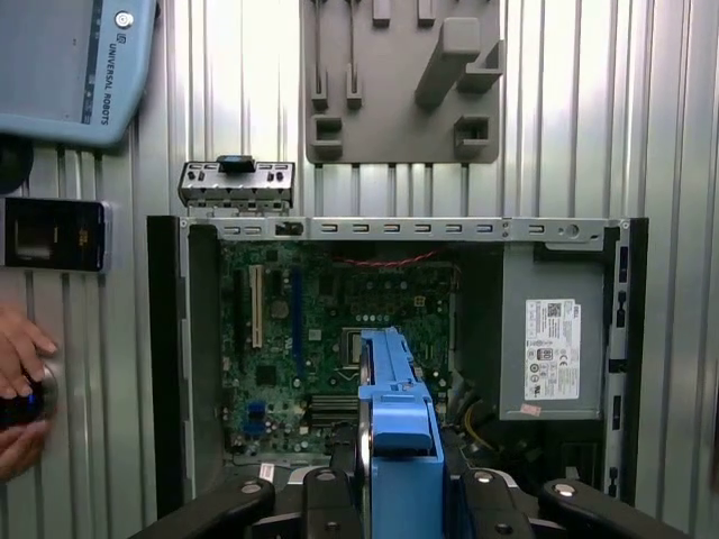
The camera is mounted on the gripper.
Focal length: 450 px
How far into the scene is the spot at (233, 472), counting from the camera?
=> 48.4 cm
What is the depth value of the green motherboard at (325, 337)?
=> 47.6 cm
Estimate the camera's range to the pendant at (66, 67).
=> 44.0 cm
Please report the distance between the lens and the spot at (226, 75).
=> 47.5 cm
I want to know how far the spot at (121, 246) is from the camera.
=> 48.4 cm
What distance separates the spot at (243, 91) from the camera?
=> 47.6 cm
